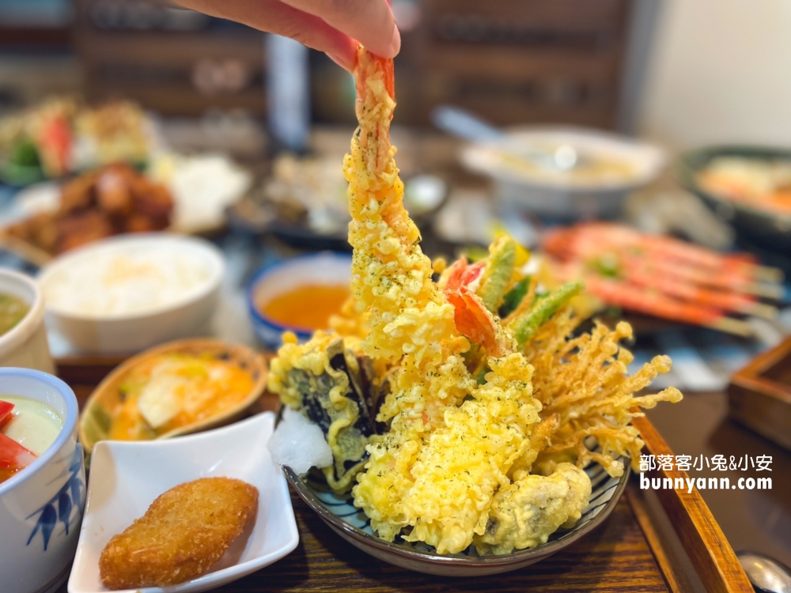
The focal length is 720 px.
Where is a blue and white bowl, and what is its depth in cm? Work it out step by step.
Pixel: (468, 558)
Edges: (331, 527), (608, 515)
Span in pixels = √((608 - 331)² + (527 - 515)²) = 277 px
Physical span ≈ 11.9 cm
Depth = focal length · physical span / span in pixels = 720 · 11.9 / 277 = 30.9 cm
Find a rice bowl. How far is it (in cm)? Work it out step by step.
Pixel: (132, 291)
Edges: (47, 305), (222, 275)
Span in pixels = √((222 - 47)² + (305 - 275)²) = 178 px
Physical span ≈ 12.2 cm
Depth = focal length · physical span / span in pixels = 720 · 12.2 / 178 = 49.3 cm
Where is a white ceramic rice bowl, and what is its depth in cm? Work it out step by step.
Pixel: (145, 322)
Edges: (48, 322), (221, 281)
Span in pixels = √((221 - 48)² + (322 - 281)²) = 178 px
Physical span ≈ 11.5 cm
Depth = focal length · physical span / span in pixels = 720 · 11.5 / 178 = 46.5 cm
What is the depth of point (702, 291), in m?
0.539
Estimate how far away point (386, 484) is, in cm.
31.2
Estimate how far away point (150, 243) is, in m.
0.557
